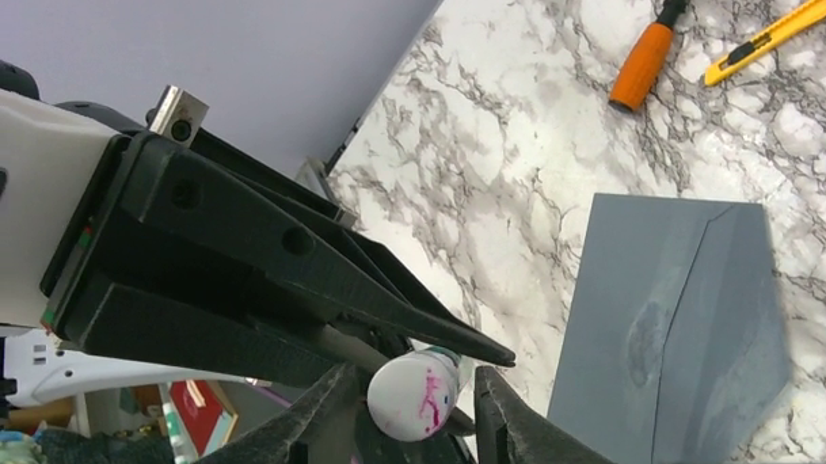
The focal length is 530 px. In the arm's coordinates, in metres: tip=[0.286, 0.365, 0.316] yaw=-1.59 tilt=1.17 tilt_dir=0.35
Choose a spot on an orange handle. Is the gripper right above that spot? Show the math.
Orange handle: pixel (646, 60)
Spot straight below the gripper: (715, 380)
Gap right in the picture ≈ -0.019 m
Gap up in the picture ≈ 0.241 m
Picture right, in the arm's axes = (cos(yaw), sin(yaw)) = (cos(-1.59), sin(-1.59)) = (-0.019, -1.000)
Picture up, in the arm's axes = (-sin(yaw), cos(yaw)) = (1.000, -0.019)
Move = gap right × picture right + gap up × picture up = -0.019 × (-0.019, -1.000) + 0.241 × (1.000, -0.019) = (0.241, 0.014) m
Goal = tip + move = (0.286, 0.365) + (0.241, 0.014) = (0.527, 0.379) m
Distance to move = √(0.241² + 0.014²) = 0.241 m
Lined up (within 0.02 m)? 0.241 ≥ 0.02, so no
